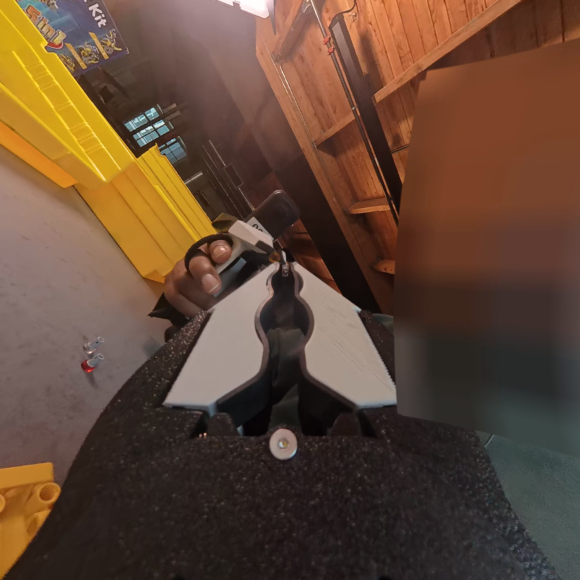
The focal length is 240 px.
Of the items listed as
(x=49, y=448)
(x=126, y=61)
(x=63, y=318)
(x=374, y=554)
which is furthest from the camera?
(x=126, y=61)

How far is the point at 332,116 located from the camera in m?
3.634

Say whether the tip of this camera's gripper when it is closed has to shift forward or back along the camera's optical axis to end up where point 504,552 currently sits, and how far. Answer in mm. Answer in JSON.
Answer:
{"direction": "back", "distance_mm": 114}

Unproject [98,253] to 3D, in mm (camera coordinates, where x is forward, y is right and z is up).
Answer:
(303, -238, 45)

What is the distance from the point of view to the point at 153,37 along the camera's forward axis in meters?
3.938

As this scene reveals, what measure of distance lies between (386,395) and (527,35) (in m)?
3.113

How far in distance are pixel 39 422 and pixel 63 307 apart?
0.098 meters

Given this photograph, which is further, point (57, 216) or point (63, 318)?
point (57, 216)

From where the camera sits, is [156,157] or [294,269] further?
[156,157]

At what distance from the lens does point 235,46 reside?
3.622 meters

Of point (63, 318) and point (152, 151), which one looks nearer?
point (63, 318)

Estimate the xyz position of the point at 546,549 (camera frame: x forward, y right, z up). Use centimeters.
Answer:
(15.7, 16.5, -16.7)

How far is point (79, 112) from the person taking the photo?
0.378 m

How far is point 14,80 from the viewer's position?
0.371m

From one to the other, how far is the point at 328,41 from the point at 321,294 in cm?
342.2

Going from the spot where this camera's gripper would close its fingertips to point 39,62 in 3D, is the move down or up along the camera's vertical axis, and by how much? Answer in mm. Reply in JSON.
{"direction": "up", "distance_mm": 344}

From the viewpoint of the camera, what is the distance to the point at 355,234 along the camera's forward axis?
14.998 feet

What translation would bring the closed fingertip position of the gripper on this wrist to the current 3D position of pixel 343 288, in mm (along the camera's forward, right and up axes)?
(4724, 1069, 25)

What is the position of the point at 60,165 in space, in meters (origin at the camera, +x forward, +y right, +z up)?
(0.298, -0.281, 0.153)

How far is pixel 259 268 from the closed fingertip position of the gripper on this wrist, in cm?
8.5

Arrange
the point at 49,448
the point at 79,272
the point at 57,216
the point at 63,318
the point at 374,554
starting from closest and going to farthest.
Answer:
the point at 374,554
the point at 49,448
the point at 63,318
the point at 79,272
the point at 57,216

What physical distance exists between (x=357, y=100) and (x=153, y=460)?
3377 millimetres

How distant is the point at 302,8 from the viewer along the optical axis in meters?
2.663

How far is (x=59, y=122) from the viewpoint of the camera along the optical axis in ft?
1.184

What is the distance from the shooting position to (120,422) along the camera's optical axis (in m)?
0.059

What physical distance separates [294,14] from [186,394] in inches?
162.10

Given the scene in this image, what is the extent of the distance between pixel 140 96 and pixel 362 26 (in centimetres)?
388.8
